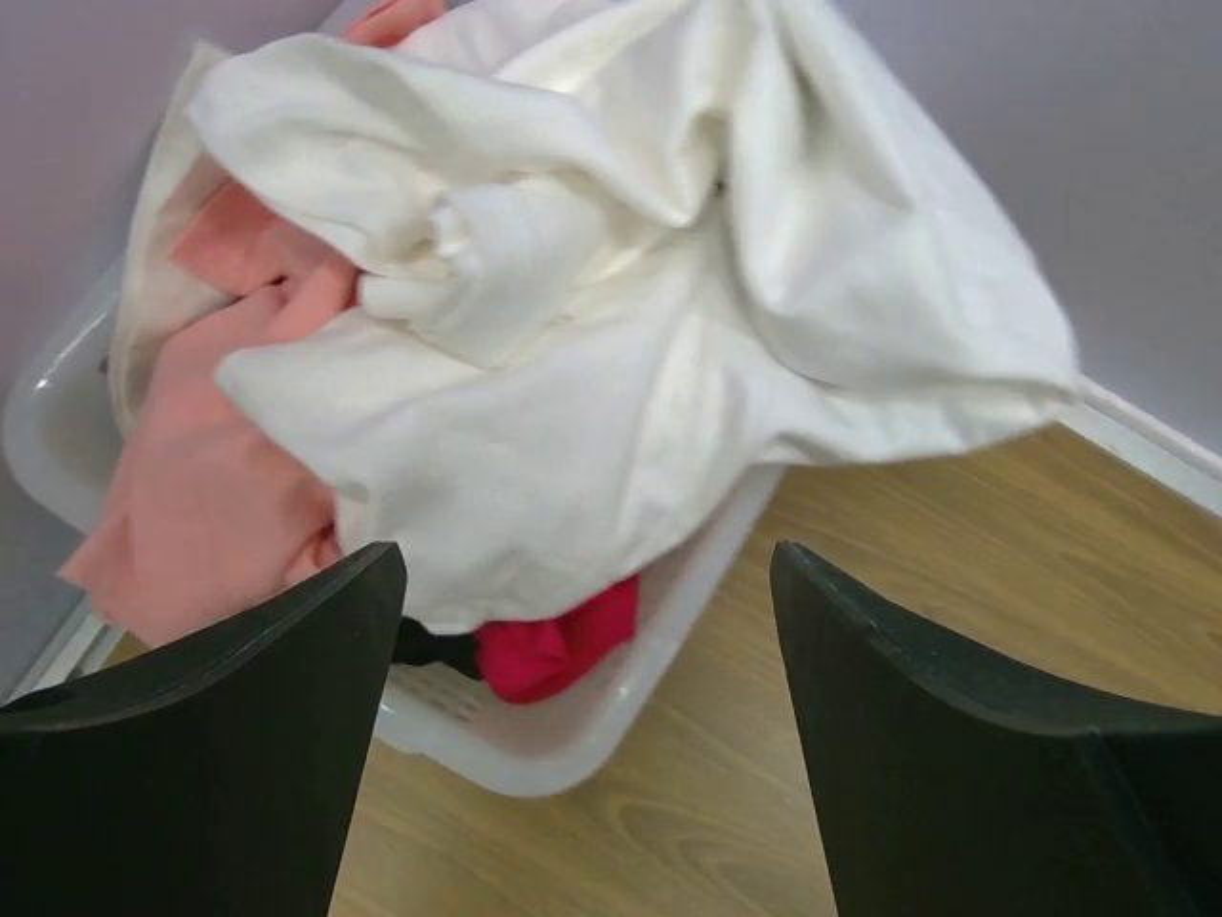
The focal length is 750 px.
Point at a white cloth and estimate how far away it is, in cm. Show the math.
Position in the image: (583, 339)
Opposite edges: (234, 399), (931, 126)
Span in the image = √((931 - 234)² + (399 - 126)²) = 749 px
Actual span ≈ 24.7 cm
Depth = focal length · actual span / span in the image = 750 · 24.7 / 749 = 24.7 cm
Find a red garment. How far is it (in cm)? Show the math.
Position in the image: (531, 660)
Opposite edges: (483, 672), (635, 622)
Span in the image = √((635 - 483)² + (672 - 622)²) = 160 px
Actual span ≈ 6.7 cm
Depth = focal length · actual span / span in the image = 750 · 6.7 / 160 = 31.4 cm
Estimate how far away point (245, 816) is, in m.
0.09
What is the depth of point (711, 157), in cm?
24.5
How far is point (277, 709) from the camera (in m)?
0.10
